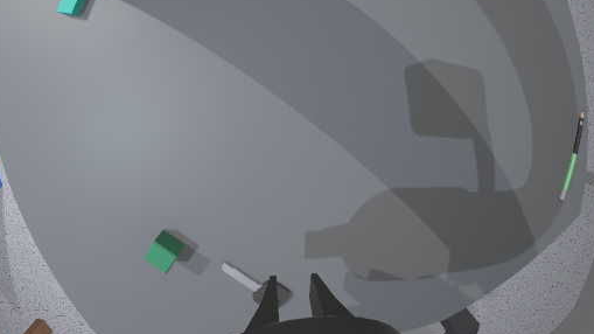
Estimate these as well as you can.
<question>quick q: the key at column 256, row 285 farther from cam than the block at column 163, row 251? Answer yes or no.</question>
<answer>Yes</answer>
<question>Camera-wise, pixel column 0, row 176 or pixel column 378, row 50, which is closer?</question>
<answer>Pixel column 378, row 50</answer>
<question>dist the key at column 256, row 285 to pixel column 378, row 50? Report lengths in centimeters.</question>
<answer>~17.3 centimeters</answer>
